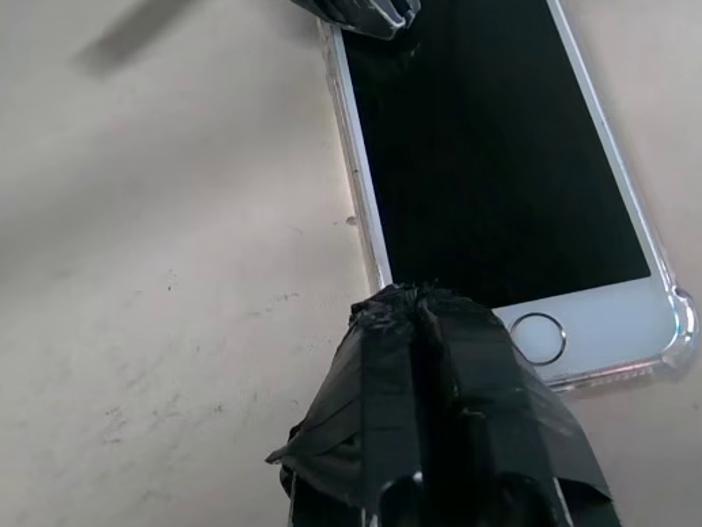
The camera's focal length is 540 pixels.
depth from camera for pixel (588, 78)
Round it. 0.12 m.
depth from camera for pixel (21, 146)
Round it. 0.13 m.
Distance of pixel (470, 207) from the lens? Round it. 0.11 m.
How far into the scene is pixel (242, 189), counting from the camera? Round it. 0.12 m.
